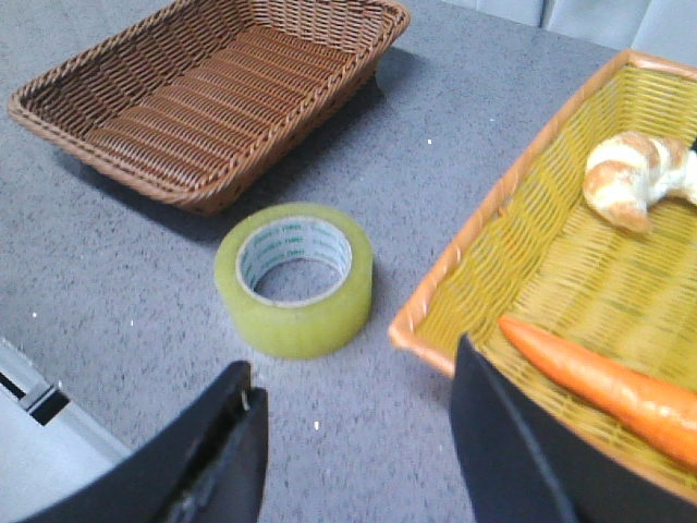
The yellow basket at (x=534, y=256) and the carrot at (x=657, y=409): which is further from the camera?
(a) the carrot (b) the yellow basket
(b) the yellow basket
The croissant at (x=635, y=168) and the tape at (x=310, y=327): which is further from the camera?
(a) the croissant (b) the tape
(a) the croissant
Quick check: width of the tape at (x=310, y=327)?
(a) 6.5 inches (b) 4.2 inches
(b) 4.2 inches
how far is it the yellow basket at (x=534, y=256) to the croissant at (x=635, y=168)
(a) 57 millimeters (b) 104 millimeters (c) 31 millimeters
(b) 104 millimeters
